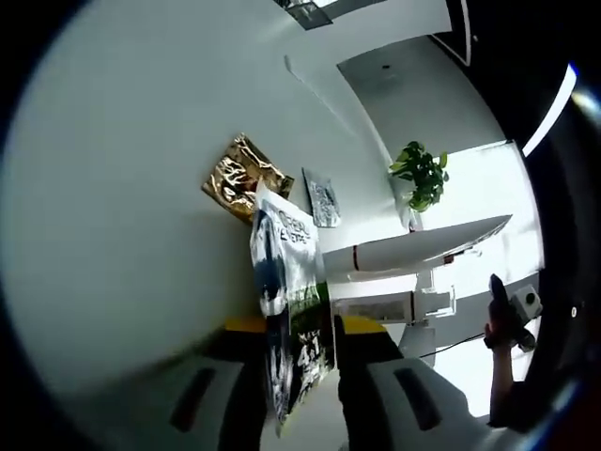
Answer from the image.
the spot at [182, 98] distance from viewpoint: 0.096 meters
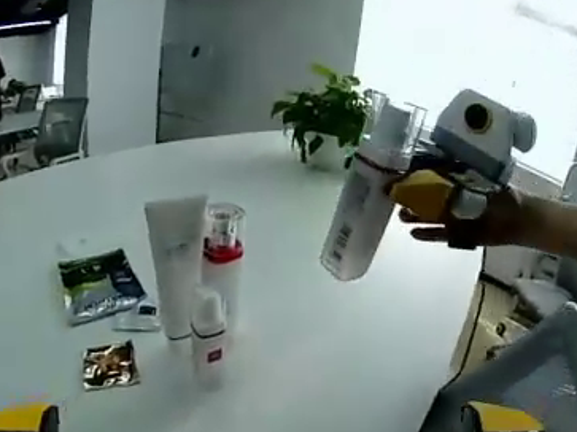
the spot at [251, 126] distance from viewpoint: 3.111 meters
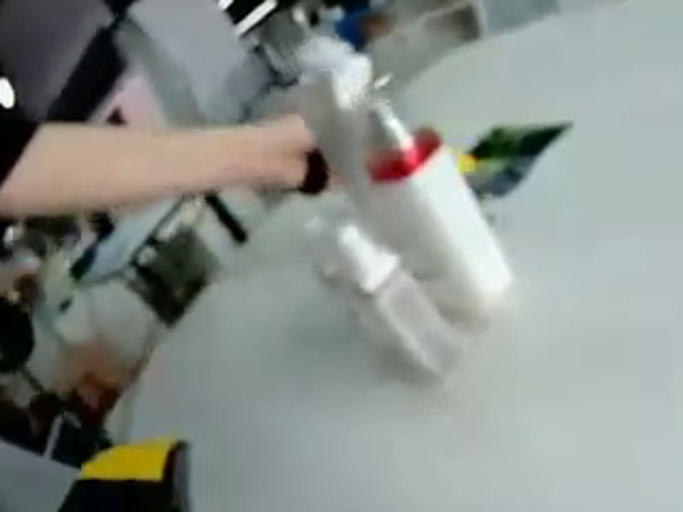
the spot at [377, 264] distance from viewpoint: 0.240 meters
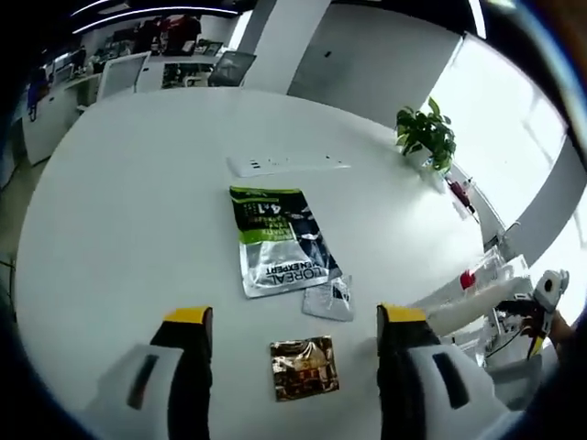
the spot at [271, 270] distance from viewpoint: 0.204 meters
